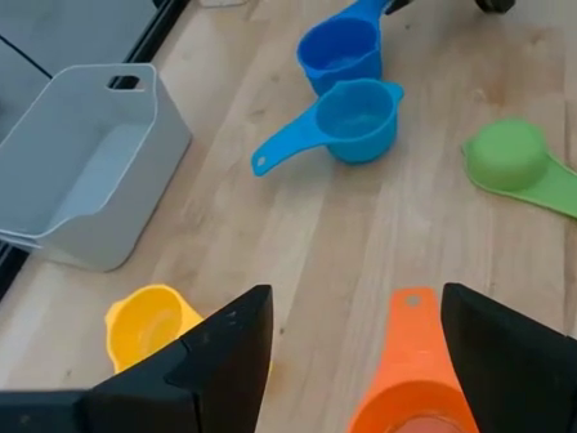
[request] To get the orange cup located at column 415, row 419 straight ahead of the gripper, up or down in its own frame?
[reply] down
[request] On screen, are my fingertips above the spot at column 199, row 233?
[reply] no
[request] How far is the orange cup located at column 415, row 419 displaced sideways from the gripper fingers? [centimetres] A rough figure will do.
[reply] 5 right
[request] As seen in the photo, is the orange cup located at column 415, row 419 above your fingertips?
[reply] no
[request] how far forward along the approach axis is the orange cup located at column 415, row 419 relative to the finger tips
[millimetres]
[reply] 102
